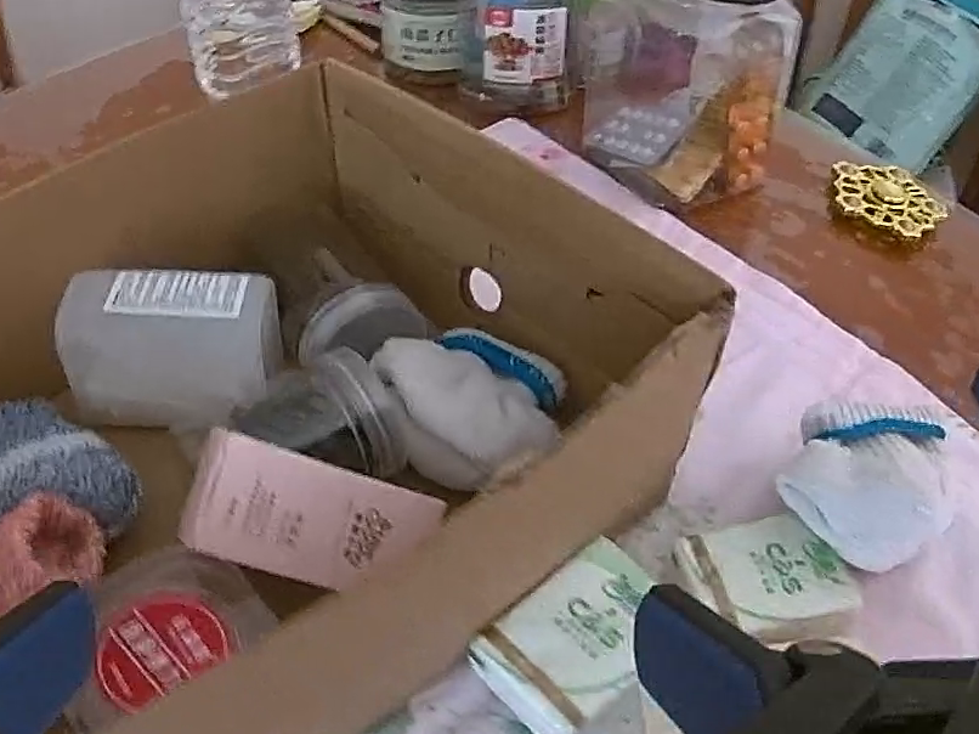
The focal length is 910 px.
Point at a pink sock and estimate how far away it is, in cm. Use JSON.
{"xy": [11, 571], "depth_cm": 26.0}
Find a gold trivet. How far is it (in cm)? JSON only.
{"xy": [886, 197], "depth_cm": 46.9}
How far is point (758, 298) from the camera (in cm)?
42.7
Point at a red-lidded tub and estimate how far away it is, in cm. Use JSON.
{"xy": [163, 644], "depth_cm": 26.9}
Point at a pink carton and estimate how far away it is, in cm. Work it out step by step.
Location: (309, 511)
Opposite edges: (291, 578), (329, 464)
Size in the image = √((329 - 291)² + (578 - 464)²) = 120 px
Physical size ≈ 3.9 cm
Depth = focal length × physical size / size in the image = 910 × 3.9 / 120 = 29.6 cm
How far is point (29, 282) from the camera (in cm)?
35.8
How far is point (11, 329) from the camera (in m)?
0.363
